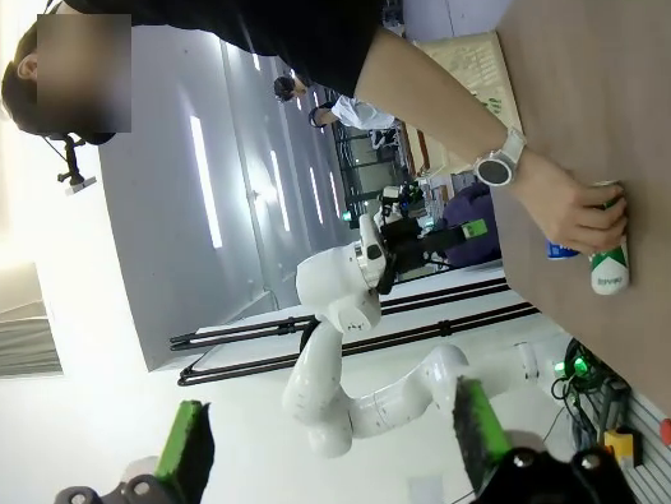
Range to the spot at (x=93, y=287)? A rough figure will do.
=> 8 feet.
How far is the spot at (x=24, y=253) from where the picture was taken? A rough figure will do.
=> 11 feet.
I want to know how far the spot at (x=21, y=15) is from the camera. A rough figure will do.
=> 7 feet.
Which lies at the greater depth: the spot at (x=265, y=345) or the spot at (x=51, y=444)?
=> The spot at (x=51, y=444).
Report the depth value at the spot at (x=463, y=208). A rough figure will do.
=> 7 feet.
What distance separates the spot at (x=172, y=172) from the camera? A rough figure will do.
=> 10 feet.
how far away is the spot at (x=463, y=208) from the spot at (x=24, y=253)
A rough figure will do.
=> 12 feet.
